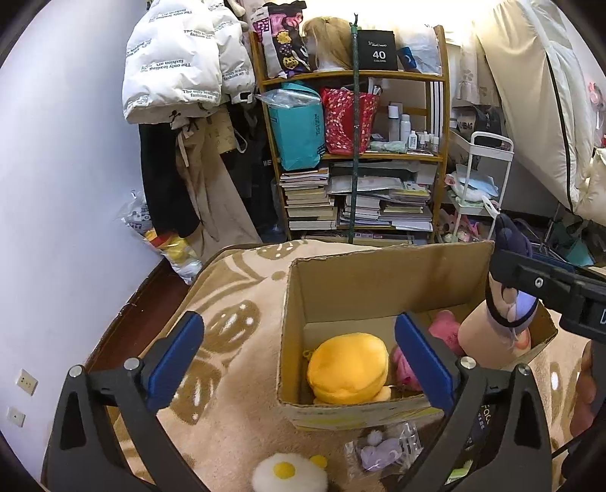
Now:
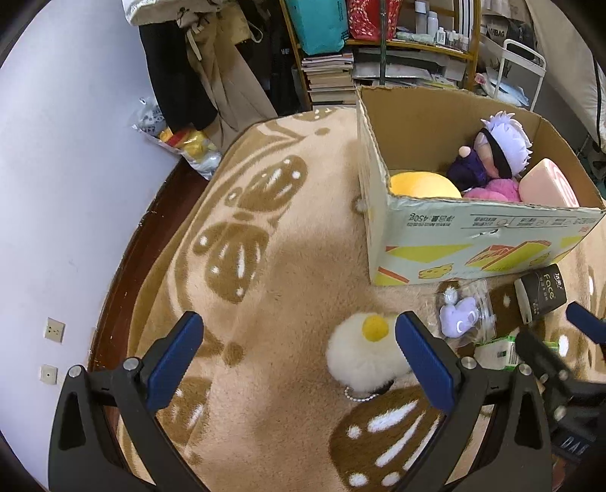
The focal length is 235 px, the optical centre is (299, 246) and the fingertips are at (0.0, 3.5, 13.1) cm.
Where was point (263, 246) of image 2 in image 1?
[215, 383]
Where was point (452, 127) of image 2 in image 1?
[394, 280]
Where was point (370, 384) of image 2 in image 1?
out of view
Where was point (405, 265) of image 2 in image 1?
[318, 425]
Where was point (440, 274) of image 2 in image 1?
[358, 426]
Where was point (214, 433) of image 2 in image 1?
out of view
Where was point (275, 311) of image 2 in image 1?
[220, 439]
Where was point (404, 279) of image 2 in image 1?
[324, 429]
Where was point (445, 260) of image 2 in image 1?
[354, 422]
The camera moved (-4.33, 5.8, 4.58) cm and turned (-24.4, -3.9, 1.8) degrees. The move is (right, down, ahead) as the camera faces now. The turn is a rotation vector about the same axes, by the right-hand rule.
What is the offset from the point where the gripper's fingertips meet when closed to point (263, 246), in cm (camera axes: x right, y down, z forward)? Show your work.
Same point in image 1: (215, 383)
Lens distortion: too large to triangulate
Estimated depth ≈ 24.6 cm
Right of the camera ≈ -3.9 cm
Down from the camera ≈ -0.1 cm
From the fingertips = (right, down, depth) − fingertips = (-3.9, -0.1, 24.6) − (0.0, 3.5, 13.1) = (-3.9, -3.6, 11.5) cm
Between the fingers? no
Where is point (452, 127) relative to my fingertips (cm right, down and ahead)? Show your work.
Same point in image 1: (394, 280)
Lens distortion: too large to triangulate
Estimated depth ≈ 18.0 cm
Right of the camera ≈ 15.7 cm
Down from the camera ≈ -12.3 cm
From the fingertips = (right, down, depth) − fingertips = (15.7, -12.3, 18.0) − (0.0, 3.5, 13.1) = (15.7, -15.8, 4.9) cm
Between the fingers? no
